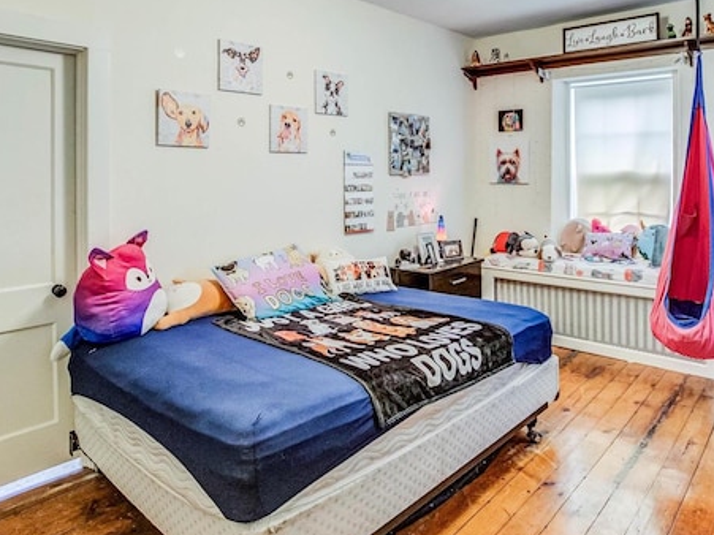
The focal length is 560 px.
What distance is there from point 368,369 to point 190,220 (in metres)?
1.52

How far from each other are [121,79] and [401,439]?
213 centimetres

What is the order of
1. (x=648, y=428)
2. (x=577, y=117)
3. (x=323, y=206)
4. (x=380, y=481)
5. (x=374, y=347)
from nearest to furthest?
(x=380, y=481) < (x=374, y=347) < (x=648, y=428) < (x=323, y=206) < (x=577, y=117)

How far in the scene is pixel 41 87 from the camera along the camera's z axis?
2.59 metres

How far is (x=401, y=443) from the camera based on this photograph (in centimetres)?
203

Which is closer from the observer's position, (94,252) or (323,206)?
(94,252)

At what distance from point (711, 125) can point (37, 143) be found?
406 centimetres

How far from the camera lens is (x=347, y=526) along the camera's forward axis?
1.83m

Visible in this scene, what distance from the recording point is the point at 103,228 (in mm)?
2713

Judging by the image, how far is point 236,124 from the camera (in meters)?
3.22

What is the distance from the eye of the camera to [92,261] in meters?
2.43

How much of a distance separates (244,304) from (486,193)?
2.85 meters

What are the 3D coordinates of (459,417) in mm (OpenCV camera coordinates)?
(424, 610, 2270)

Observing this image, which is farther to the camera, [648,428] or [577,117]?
[577,117]

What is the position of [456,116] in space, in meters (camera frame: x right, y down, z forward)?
(0.87, -1.32, 4.76)

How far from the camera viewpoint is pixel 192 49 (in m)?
3.00

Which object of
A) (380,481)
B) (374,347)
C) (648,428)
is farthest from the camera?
(648,428)

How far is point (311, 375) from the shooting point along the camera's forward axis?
2.00 m

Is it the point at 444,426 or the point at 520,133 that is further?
the point at 520,133

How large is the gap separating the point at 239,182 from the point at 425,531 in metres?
2.09

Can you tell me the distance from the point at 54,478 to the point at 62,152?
1.49 m

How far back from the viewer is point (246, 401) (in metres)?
1.79

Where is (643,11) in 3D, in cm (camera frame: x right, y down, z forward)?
(211, -189, 390)
